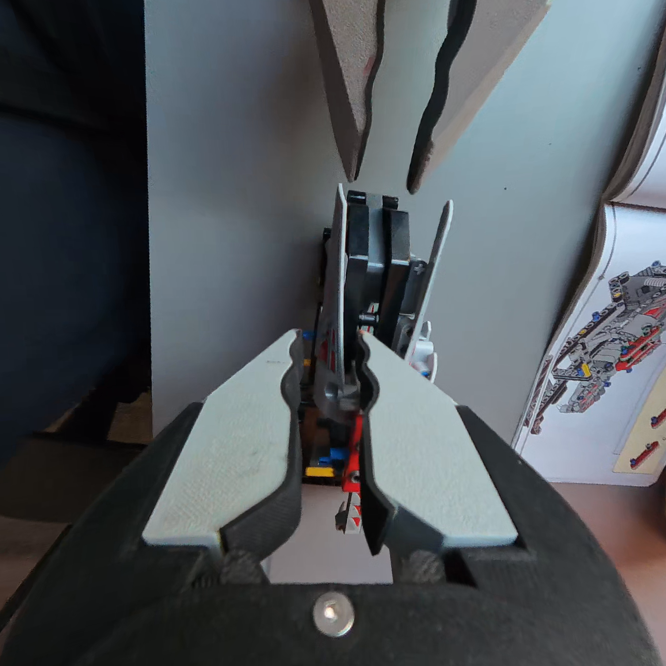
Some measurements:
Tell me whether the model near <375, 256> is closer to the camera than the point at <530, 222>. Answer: Yes
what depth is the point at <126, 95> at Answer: Around 18.3 cm
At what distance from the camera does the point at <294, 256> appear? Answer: Around 20.6 cm
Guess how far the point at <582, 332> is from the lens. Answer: Around 22.5 cm
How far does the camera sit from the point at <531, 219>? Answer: Around 20.9 cm
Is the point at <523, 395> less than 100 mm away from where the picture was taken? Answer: No
